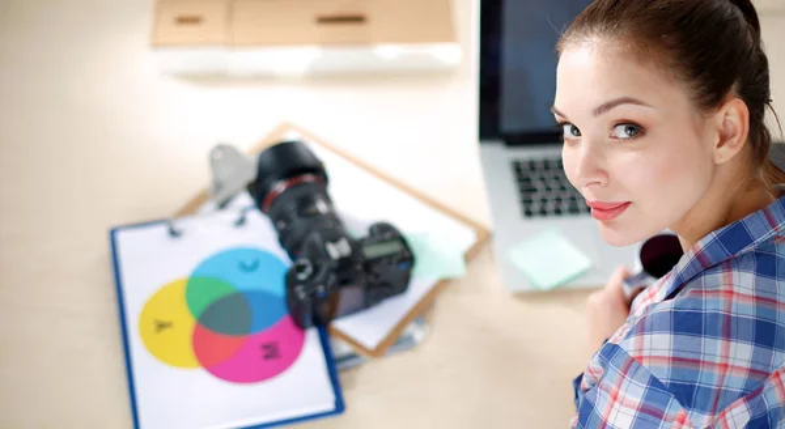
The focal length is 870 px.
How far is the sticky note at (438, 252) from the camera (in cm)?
100.3
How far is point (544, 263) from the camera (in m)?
0.989
